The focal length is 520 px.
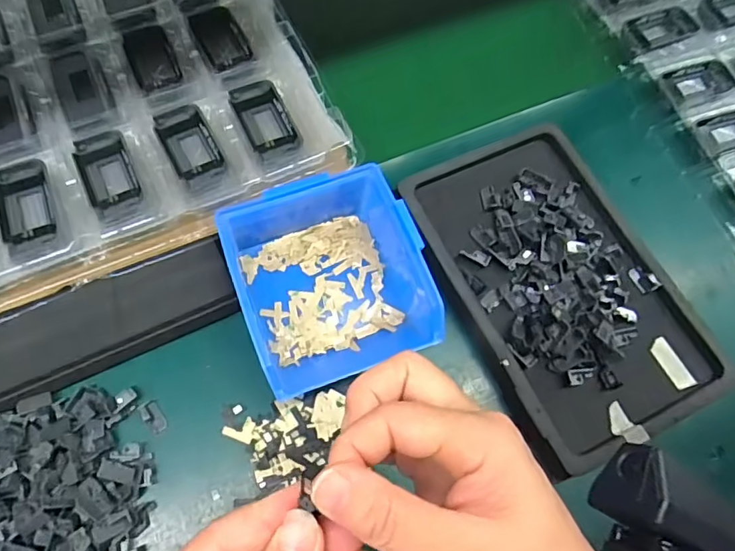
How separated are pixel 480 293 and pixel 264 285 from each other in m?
0.164

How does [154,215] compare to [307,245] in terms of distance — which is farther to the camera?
[307,245]

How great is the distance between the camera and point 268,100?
0.395m

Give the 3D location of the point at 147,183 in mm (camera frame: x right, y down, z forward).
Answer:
(-155, -65, 354)

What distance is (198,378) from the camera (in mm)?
362

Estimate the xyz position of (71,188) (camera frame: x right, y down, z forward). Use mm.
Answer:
(-208, -61, 349)

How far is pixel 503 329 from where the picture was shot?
0.387 meters

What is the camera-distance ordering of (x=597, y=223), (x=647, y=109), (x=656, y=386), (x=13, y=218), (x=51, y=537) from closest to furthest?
(x=51, y=537), (x=13, y=218), (x=656, y=386), (x=597, y=223), (x=647, y=109)

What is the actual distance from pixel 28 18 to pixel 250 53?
194mm

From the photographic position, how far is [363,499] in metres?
0.172

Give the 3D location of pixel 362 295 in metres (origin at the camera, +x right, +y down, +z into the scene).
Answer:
(-0.005, 0.015, 0.397)

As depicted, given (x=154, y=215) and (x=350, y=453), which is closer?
(x=350, y=453)

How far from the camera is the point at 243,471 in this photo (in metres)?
0.345

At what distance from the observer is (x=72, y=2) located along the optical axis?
1.387 ft

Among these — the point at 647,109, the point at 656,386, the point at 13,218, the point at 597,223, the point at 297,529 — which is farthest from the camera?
the point at 647,109

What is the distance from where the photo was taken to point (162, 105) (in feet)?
1.262

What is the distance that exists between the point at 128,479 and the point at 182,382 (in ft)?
0.230

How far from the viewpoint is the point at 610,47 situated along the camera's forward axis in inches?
20.02

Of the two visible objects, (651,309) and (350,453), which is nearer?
(350,453)

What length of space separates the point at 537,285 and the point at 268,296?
200 mm

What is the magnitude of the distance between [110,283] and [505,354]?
287mm

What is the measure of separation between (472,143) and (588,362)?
198 millimetres

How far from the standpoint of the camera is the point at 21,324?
13.33 inches
